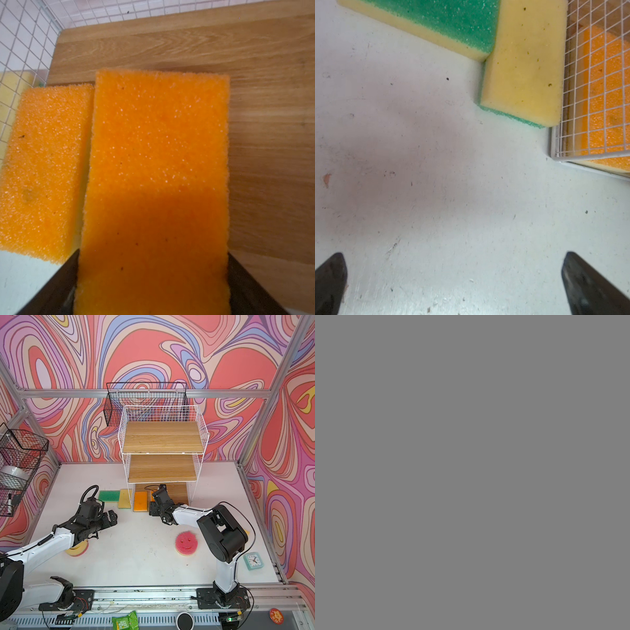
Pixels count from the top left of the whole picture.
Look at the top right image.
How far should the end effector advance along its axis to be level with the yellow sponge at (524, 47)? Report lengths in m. The gripper's remaining advance to be level with the yellow sponge at (524, 47) is 0.132 m.
